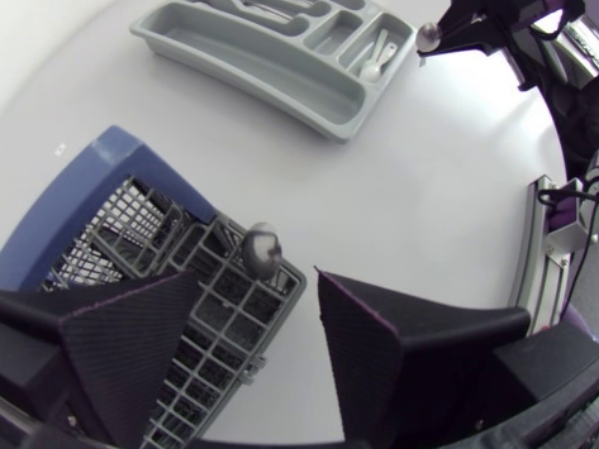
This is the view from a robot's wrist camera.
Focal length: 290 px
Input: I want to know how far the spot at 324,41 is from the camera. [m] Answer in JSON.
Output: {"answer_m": 0.351}
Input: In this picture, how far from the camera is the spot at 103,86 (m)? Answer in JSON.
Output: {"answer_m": 0.322}
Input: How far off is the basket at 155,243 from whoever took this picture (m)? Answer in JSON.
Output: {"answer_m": 0.151}
